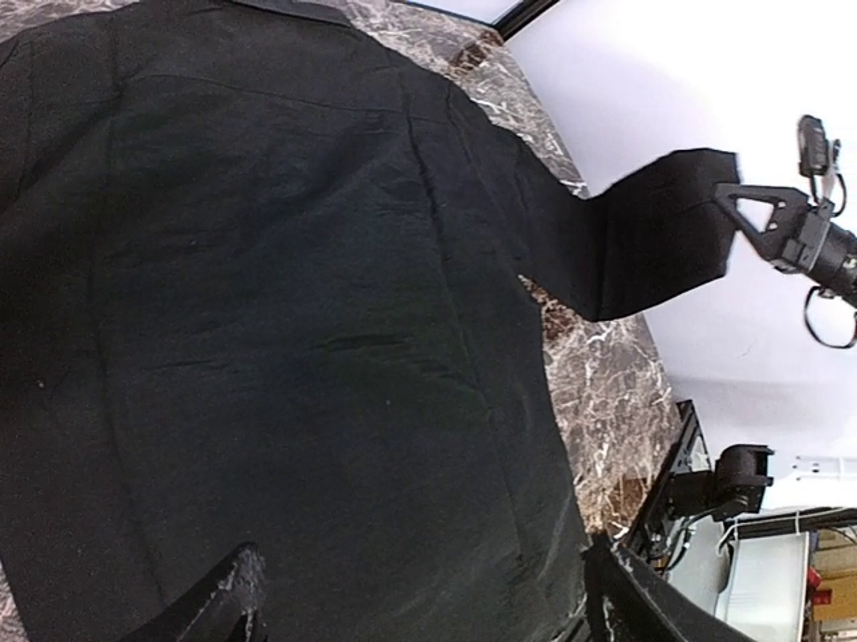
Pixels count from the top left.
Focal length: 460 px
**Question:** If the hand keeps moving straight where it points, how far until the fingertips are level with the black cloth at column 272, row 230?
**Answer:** 222 millimeters

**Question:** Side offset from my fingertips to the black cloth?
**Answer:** 98 millimeters left

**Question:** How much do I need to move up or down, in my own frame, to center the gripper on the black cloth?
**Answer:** 26 millimeters up

